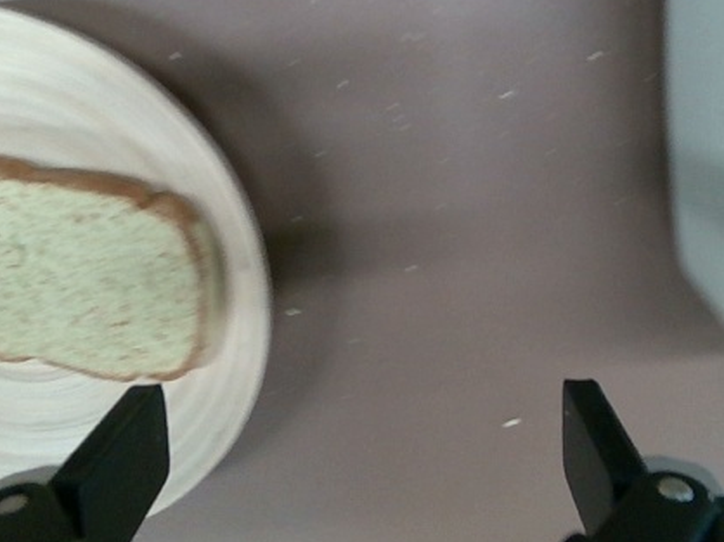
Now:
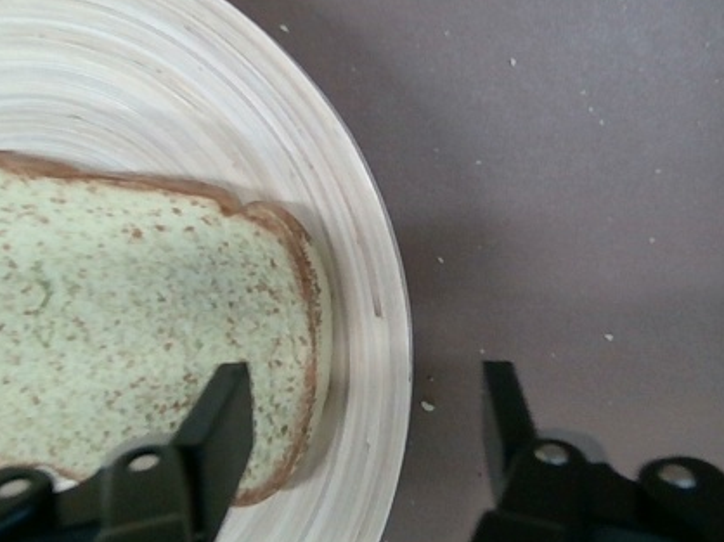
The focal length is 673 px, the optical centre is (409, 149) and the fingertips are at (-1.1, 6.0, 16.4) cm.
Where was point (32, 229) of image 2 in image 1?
[6, 213]
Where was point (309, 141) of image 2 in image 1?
[194, 157]
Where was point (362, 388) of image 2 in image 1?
[239, 311]
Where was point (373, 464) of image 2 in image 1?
[248, 356]
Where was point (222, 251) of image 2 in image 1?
[139, 231]
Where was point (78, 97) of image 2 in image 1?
[25, 117]
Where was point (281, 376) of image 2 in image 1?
[185, 307]
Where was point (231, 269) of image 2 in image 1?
[146, 242]
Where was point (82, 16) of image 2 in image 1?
[20, 64]
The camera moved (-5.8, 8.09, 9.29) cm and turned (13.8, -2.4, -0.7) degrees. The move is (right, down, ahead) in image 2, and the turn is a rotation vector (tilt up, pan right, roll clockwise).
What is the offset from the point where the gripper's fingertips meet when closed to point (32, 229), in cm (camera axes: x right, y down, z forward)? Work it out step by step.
Match in image 1: (6, 213)
Lens distortion: small
Without the rotation = (6, 213) rotated by (-13.8, 2.4, 0.7) degrees = (22, 375)
Parallax in y = 375 - 229 = 146 px
Pixels from centre = 375 - 149 = 226 px
Depth = (focal length · move down - pixels from centre · move ahead) / parallax = (673 · 8.09 - 226 · 9.29) / 146 = (5444.57 - 2099.54) / 146 = 3345.03 / 146 = 22.9 cm
Right of the camera ≈ -13.0 cm
Down from the camera ≈ 2.7 cm
From the fingertips = (right, down, depth) - fingertips = (-13.0, 2.7, 22.9) - (-1.1, 6.0, 16.4) = (-11.9, -3.3, 6.5) cm
Would the fingertips close on that exact spot? no
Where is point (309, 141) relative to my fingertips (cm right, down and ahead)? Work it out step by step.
Match in image 1: (194, 157)
Lens distortion: small
Without the rotation = (194, 157) rotated by (-13.8, 2.4, 0.7) degrees = (217, 319)
Parallax in y = 319 - 141 = 178 px
Pixels from centre = 319 - 149 = 170 px
Depth = (focal length · move down - pixels from centre · move ahead) / parallax = (673 · 8.09 - 170 · 9.29) / 178 = (5444.57 - 1579.3) / 178 = 3865.27 / 178 = 21.7 cm
Right of the camera = (x - centre x) · depth / focal length = (309 - 409) · 21.7 / 673 = -3.2 cm
Down from the camera = (y - centre y) · depth / focal length = (141 - 149) · 21.7 / 673 = -0.3 cm
From the fingertips = (right, down, depth) - fingertips = (-3.2, -0.3, 21.7) - (-1.1, 6.0, 16.4) = (-2.1, -6.3, 5.3) cm
Would the fingertips close on that exact spot? no
